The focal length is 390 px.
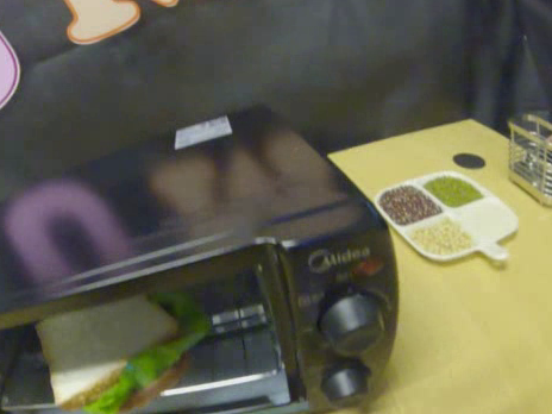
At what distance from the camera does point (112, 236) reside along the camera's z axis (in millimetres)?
201

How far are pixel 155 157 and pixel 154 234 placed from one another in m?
0.131

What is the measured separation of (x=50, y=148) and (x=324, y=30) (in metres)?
0.519

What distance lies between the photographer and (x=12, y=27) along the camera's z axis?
0.460 m

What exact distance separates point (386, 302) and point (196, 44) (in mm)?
517

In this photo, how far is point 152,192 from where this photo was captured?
0.795 ft

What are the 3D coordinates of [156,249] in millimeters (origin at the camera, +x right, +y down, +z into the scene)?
(-57, 23, 180)

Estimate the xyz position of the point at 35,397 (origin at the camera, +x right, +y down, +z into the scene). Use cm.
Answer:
(-18.7, 17.7, 23.4)

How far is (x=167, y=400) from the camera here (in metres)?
0.256

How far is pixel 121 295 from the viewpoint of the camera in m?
0.168

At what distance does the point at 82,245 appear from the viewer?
199 millimetres

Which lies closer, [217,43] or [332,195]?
[332,195]

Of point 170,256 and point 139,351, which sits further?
point 139,351

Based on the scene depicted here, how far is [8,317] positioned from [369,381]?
22.6 centimetres

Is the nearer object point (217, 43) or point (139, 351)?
point (139, 351)

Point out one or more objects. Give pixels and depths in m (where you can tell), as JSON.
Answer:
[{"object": "black toaster oven", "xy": [179, 229], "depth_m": 0.192}, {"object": "small wire holder", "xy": [539, 155]}, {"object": "wooden table", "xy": [547, 371]}]

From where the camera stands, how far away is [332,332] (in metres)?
0.185

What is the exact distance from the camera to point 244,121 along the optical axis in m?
0.336
